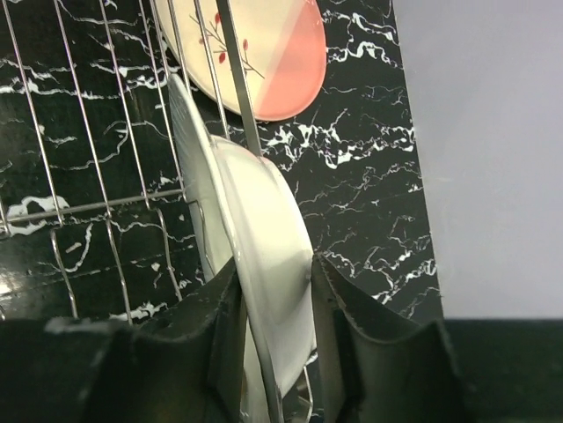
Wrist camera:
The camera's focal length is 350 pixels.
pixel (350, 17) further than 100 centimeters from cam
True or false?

false

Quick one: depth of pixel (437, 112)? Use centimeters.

52.9 centimeters or so.

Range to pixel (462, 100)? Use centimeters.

The camera is 49.8 centimeters from pixel (462, 100).

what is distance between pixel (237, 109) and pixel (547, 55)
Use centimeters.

~37.9 centimeters

